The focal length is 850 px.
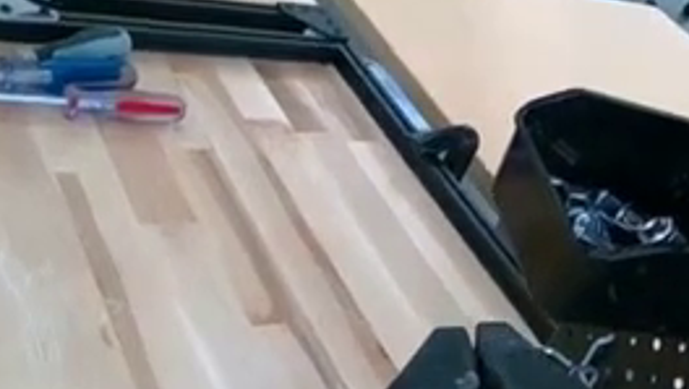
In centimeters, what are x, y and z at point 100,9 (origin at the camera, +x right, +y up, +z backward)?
(-21.6, 16.5, -77.5)

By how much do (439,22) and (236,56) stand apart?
0.345 metres

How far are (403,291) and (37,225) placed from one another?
0.260 m

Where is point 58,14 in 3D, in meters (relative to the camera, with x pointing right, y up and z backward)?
(-0.238, 0.151, -0.732)

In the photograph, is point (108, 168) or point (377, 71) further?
point (377, 71)

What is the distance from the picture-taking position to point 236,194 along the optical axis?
25.88 inches

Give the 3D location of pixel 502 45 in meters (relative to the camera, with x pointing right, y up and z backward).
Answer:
(0.204, 0.191, -1.085)

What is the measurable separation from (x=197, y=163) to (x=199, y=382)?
0.211 metres

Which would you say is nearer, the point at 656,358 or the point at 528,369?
the point at 528,369

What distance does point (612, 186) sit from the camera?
0.398 metres

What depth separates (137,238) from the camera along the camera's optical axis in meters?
0.582

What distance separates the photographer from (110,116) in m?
0.676

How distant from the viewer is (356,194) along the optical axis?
715mm

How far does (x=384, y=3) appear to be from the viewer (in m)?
1.047

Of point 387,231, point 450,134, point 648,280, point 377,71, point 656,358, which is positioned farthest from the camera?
point 377,71

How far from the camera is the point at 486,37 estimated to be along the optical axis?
108.9cm

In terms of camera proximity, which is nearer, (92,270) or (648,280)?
(648,280)

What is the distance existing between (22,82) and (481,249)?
15.01 inches

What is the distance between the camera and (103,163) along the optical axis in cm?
63.0

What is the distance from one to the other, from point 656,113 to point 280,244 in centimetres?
31.7

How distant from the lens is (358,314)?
601 mm

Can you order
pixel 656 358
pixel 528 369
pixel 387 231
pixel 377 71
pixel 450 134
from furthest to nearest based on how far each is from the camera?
pixel 377 71
pixel 450 134
pixel 387 231
pixel 656 358
pixel 528 369

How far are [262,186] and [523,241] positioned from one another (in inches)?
14.13
